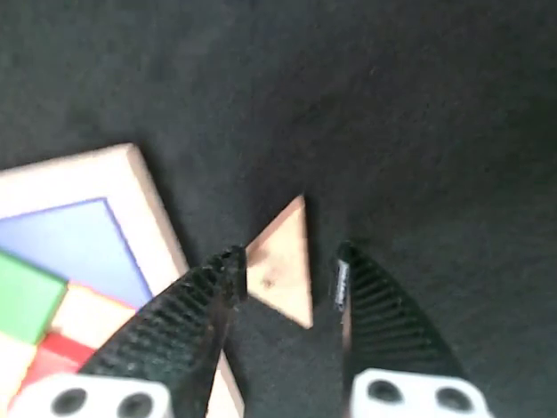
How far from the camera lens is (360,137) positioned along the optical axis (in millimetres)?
111

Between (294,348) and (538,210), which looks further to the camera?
(294,348)

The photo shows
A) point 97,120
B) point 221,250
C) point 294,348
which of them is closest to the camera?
point 97,120

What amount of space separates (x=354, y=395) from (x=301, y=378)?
0.309 feet

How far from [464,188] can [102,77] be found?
105 millimetres

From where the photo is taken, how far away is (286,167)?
0.382ft

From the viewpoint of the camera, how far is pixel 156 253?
0.123 metres

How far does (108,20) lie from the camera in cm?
9.7

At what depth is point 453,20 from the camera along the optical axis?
0.096 metres

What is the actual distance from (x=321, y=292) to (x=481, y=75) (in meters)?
0.081

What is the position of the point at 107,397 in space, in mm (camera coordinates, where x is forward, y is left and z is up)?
(73, 31, -34)

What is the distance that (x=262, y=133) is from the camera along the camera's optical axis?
0.365 feet

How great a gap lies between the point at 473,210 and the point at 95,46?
0.114 metres

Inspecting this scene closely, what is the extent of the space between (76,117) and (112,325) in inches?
2.84

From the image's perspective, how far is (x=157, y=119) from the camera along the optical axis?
0.110 metres

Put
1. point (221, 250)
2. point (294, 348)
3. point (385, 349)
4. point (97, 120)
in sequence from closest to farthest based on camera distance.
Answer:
point (385, 349) < point (97, 120) < point (221, 250) < point (294, 348)

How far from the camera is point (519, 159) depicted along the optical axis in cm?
11.4

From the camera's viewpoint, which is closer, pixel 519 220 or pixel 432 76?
pixel 432 76

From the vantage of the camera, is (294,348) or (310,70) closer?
(310,70)

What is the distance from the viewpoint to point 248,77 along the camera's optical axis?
0.341ft

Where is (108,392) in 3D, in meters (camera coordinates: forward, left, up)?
(0.074, 0.031, -0.033)

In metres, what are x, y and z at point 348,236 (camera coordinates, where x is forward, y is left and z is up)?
(0.128, -0.022, -0.009)

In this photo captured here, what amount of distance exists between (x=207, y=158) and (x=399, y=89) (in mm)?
55
